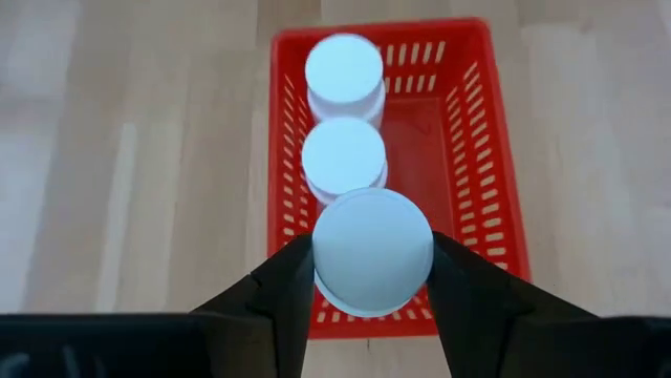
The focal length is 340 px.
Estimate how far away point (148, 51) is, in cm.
25.2
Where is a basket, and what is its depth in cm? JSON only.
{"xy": [444, 131], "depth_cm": 22.4}
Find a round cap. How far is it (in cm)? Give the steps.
Pixel: (371, 235)
Opposite edges: (372, 188), (372, 316)
Apparent size = 316 − 188 = 128 px
Physical size ≈ 4.0 cm
Distance = focal length × physical size / apparent size = 340 × 4.0 / 128 = 10.6 cm
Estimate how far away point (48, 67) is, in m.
0.255
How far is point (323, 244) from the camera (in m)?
0.098
